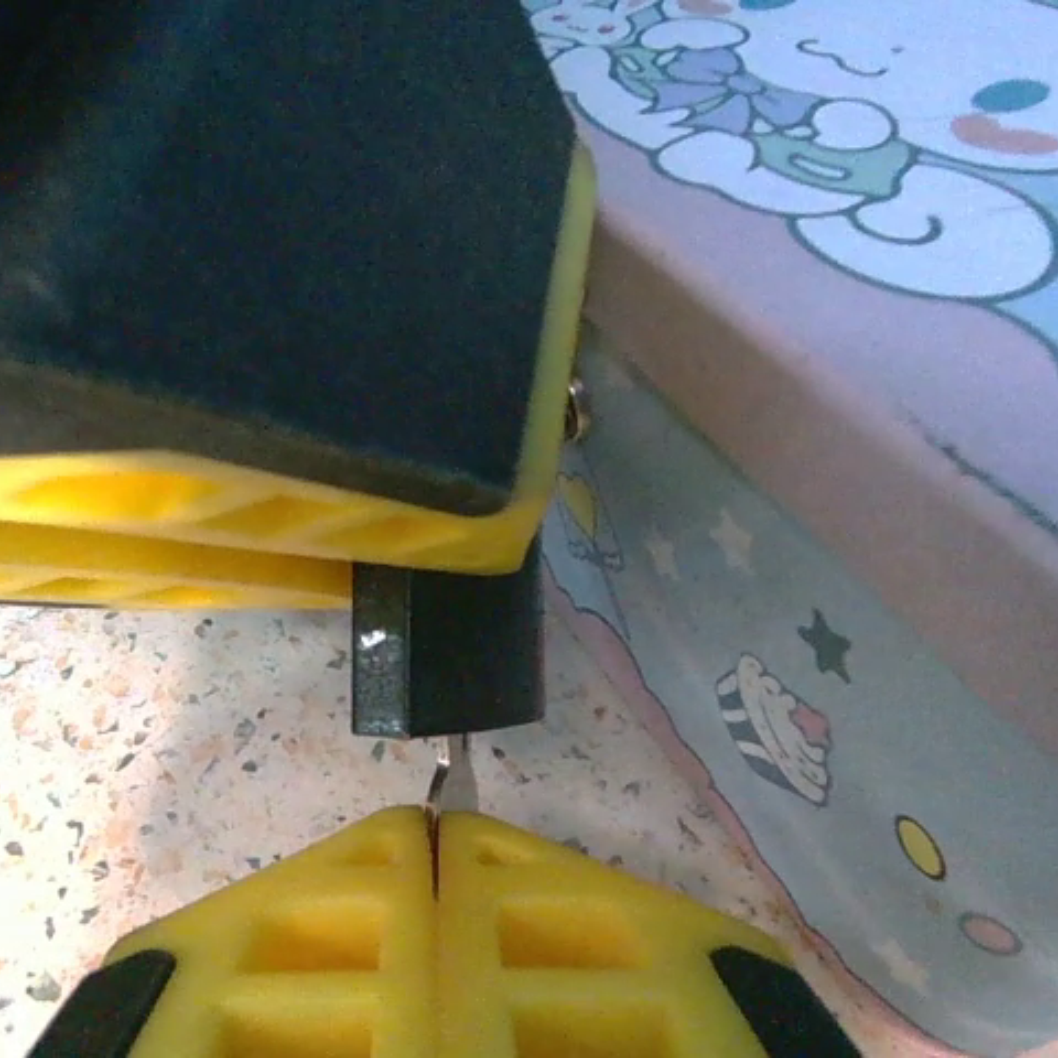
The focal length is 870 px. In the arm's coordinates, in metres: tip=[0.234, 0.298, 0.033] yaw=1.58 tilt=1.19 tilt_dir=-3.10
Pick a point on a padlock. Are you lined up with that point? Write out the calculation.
Padlock: at (446, 644)
Where the gripper would land if lowered vertically: (439, 858)
Gap right in the picture ≈ 0.002 m
Gap up in the picture ≈ 0.014 m
Picture right, in the arm's axes = (cos(yaw), sin(yaw)) = (cos(1.58), sin(1.58)) = (-0.009, 1.000)
Picture up, in the arm's axes = (-sin(yaw), cos(yaw)) = (-1.000, -0.009)
Move = gap right × picture right + gap up × picture up = 0.002 × (-0.009, 1.000) + 0.014 × (-1.000, -0.009) = (-0.014, 0.002) m
New position = tip + move = (0.234, 0.298) + (-0.014, 0.002) = (0.220, 0.300) m
Length of the move = √((-0.014)² + 0.002²) = 0.014 m
Lined up (within 0.02 m)? 0.014 < 0.02, so yes
